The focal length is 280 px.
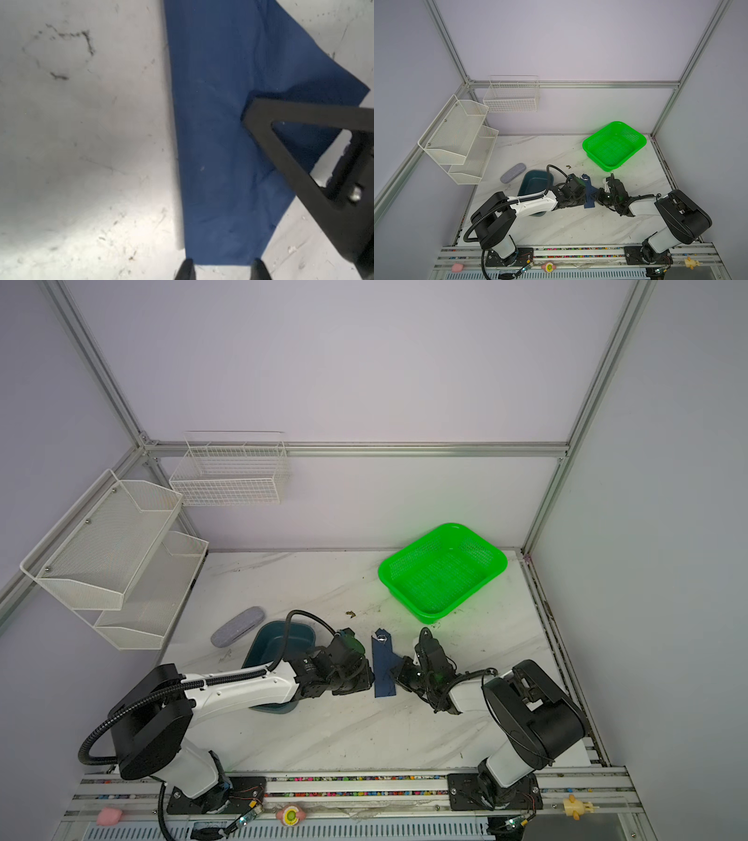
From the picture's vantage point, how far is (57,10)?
122 mm

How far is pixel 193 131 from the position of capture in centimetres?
15.0

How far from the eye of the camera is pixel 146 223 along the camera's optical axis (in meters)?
0.152

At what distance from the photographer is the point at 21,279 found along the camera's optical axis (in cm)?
13.5

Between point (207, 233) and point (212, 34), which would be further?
point (207, 233)

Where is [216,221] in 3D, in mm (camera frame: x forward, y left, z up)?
(163, -18, -42)

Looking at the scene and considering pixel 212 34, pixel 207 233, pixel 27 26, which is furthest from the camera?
pixel 207 233

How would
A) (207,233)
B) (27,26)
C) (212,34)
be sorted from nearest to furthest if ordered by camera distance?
1. (27,26)
2. (212,34)
3. (207,233)

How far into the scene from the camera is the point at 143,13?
134 mm

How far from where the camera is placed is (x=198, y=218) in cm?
16.0

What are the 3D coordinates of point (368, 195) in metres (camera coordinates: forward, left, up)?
(0.115, -0.078, -0.022)

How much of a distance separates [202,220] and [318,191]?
0.211 feet

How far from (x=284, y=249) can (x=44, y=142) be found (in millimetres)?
157

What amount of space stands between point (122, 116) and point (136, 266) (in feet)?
0.233

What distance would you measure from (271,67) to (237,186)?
6.5cm

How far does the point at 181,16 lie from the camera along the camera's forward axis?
137mm

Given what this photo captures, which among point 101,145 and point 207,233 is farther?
point 207,233

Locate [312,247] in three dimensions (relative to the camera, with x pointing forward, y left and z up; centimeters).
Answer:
(20.5, -9.4, -7.3)

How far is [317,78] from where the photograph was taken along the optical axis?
0.142 m

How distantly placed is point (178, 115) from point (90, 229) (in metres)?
0.063

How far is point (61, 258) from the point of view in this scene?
14.0 cm

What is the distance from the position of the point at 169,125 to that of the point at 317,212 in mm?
81

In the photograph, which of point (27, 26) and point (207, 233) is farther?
point (207, 233)
